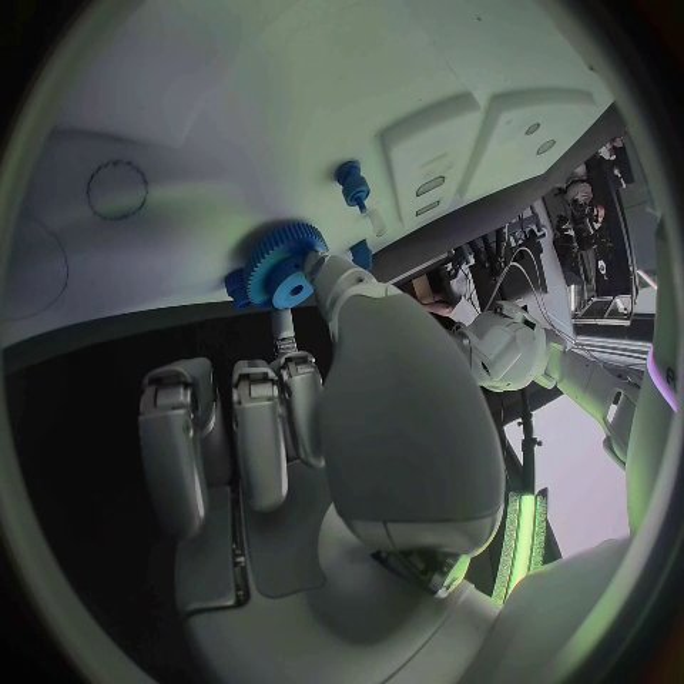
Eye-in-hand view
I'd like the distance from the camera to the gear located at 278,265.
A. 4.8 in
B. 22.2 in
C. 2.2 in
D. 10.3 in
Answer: A. 4.8 in
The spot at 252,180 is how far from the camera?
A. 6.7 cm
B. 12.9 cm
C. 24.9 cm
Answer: A. 6.7 cm
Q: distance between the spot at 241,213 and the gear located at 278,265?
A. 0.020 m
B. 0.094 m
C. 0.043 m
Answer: C. 0.043 m
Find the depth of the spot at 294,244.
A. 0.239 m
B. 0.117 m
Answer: B. 0.117 m
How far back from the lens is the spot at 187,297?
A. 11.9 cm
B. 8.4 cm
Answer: A. 11.9 cm
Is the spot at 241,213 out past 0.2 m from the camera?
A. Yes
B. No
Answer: B. No
